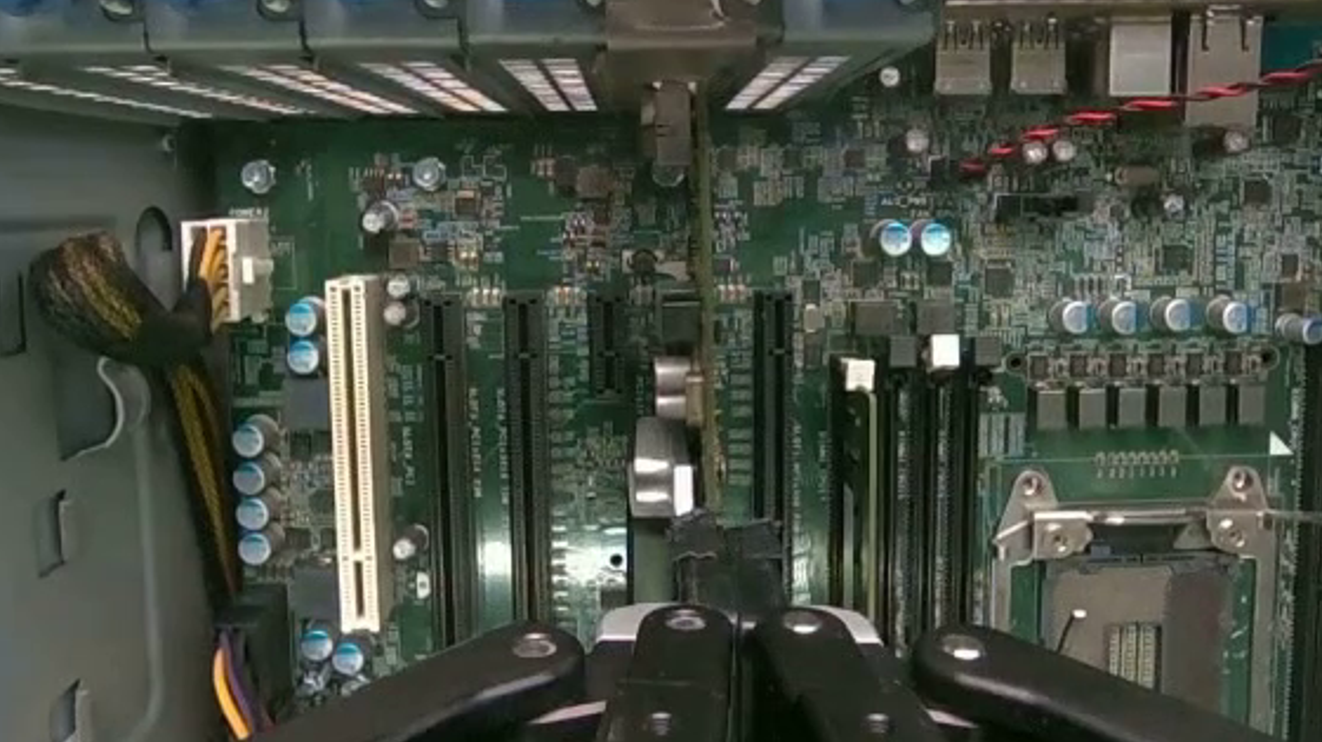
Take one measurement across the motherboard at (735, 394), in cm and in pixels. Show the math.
Physical span ≈ 27.5 cm
Endpoints: (231, 397), (1305, 392)
Apparent span = √((1305 - 231)² + (397 - 392)²) = 1074 px
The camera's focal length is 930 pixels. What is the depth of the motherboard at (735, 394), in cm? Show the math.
Distance from the camera = focal length × physical span / apparent span = 930 × 27.5 / 1074 = 23.8 cm
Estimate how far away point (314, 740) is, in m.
0.083
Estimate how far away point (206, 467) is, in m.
0.220
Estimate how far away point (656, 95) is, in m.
0.159
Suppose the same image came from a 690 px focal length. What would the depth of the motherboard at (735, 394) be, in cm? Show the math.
Distance from the camera = focal length × physical span / apparent span = 690 × 27.5 / 1074 = 17.7 cm
